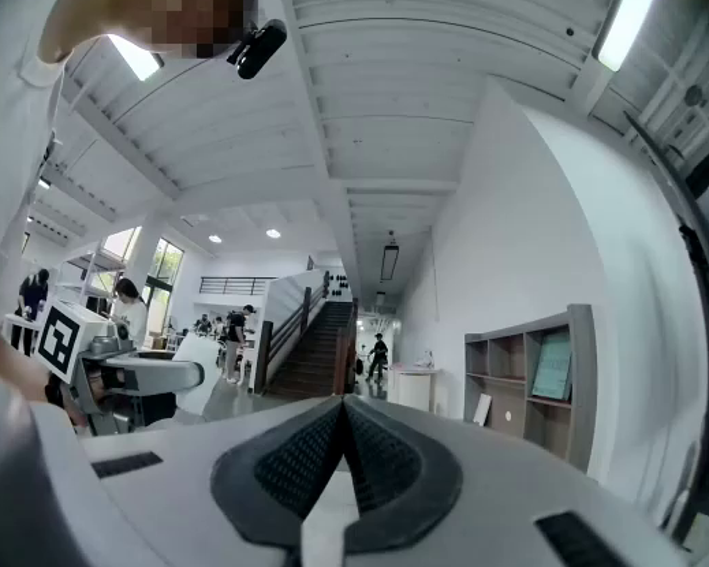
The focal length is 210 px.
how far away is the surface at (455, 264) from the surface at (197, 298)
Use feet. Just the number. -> 24.5
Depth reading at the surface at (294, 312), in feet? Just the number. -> 15.7
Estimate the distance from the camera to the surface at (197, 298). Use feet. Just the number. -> 19.4
